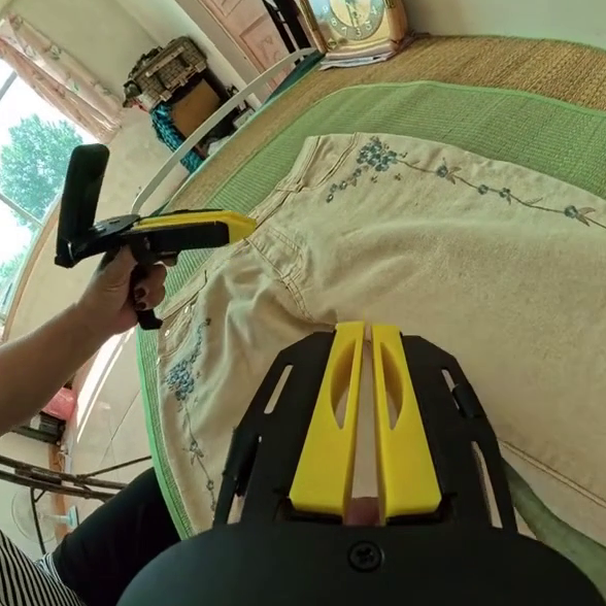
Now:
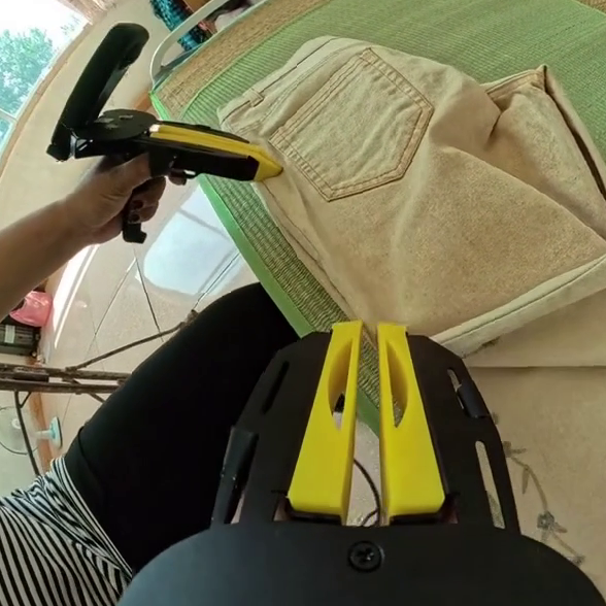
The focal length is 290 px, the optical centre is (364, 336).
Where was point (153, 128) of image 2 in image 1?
moved
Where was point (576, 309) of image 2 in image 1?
hidden
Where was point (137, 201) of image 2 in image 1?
moved
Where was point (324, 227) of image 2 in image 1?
[187, 441]
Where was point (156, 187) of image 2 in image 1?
moved
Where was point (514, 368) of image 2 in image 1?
hidden
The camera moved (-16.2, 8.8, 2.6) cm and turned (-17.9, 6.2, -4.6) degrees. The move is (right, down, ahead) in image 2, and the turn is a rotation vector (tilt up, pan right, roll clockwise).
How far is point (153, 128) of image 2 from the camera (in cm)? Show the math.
In image 1: it moved, so can't triangulate
Estimated depth ≈ 15.0 cm
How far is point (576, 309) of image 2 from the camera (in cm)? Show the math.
In image 1: hidden, so can't triangulate
Estimated depth ≈ 14.7 cm
